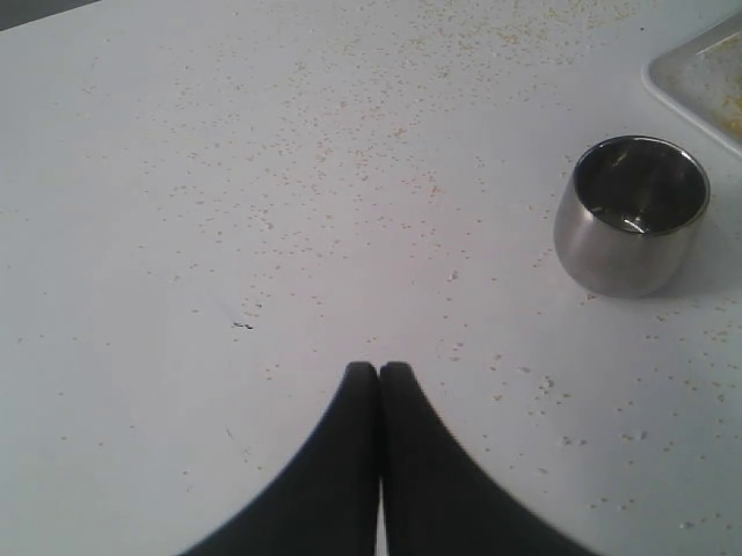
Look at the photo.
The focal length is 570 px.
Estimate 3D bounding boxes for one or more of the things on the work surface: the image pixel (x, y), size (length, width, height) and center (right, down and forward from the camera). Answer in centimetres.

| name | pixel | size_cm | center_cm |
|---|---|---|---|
| stainless steel cup | [630, 212] | [6.8, 6.6, 7.5] | [14.3, -2.9, 32.9] |

